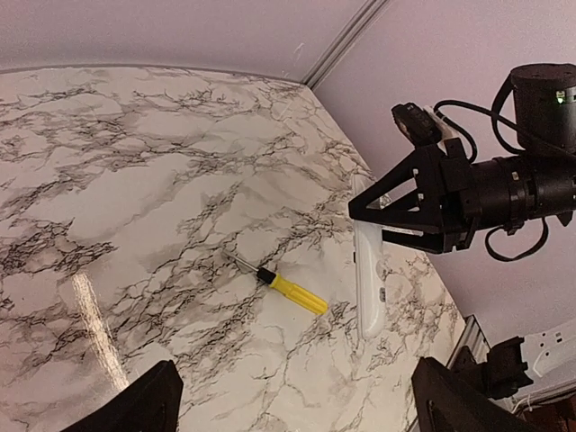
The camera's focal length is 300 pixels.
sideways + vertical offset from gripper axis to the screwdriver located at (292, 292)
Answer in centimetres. 0.3 left, 13.2 down
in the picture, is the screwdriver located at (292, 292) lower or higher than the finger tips higher
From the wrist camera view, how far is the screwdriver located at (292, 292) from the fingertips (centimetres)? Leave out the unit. 26.2
